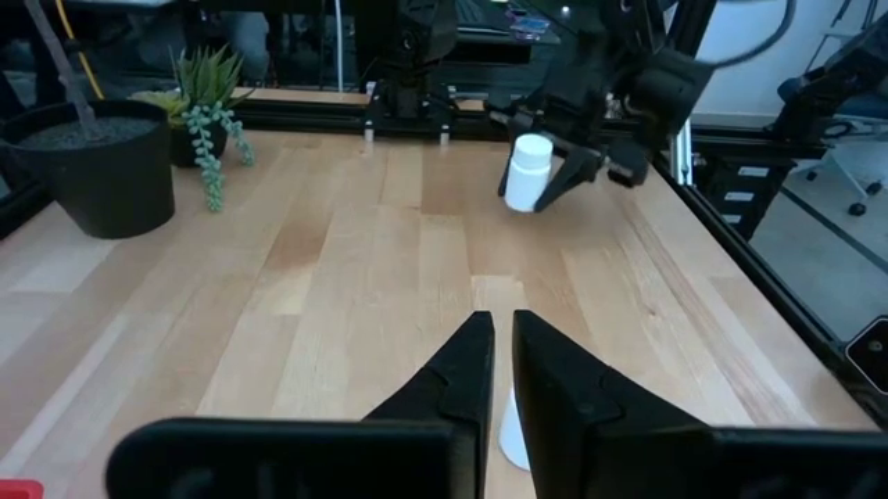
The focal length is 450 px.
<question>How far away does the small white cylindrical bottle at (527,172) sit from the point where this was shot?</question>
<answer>It's about 0.426 metres away.</answer>
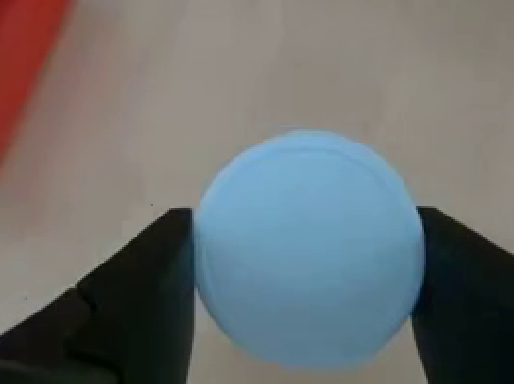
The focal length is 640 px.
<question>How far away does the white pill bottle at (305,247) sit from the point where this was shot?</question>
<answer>It's about 0.090 metres away.</answer>
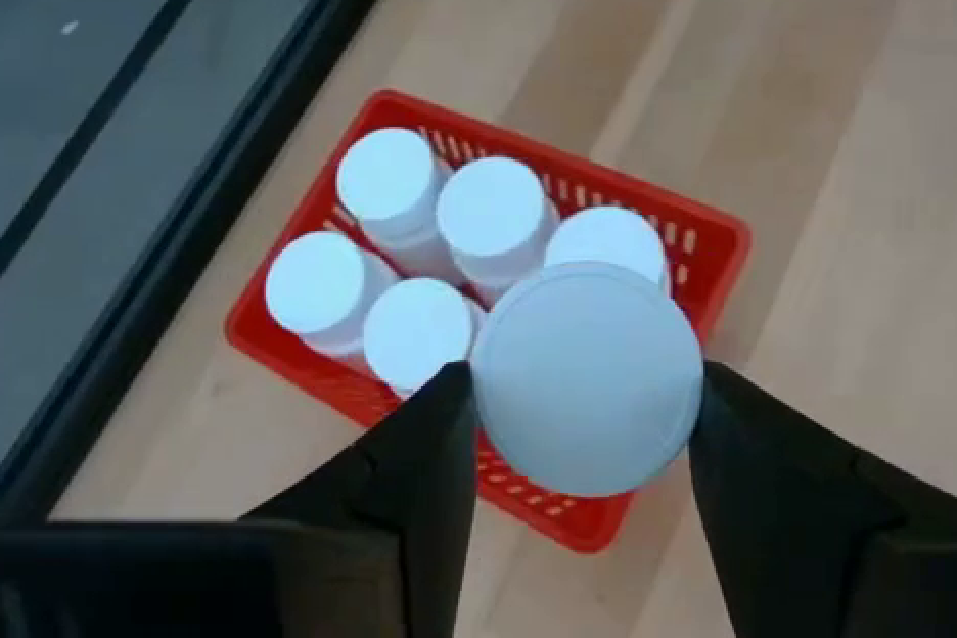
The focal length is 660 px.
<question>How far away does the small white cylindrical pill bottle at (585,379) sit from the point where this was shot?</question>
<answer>It's about 0.095 metres away.</answer>
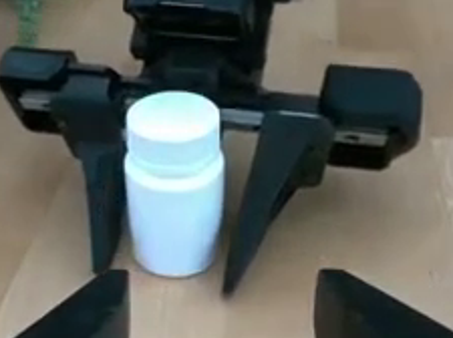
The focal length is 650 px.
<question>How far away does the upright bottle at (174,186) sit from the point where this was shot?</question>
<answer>It's about 0.248 metres away.</answer>
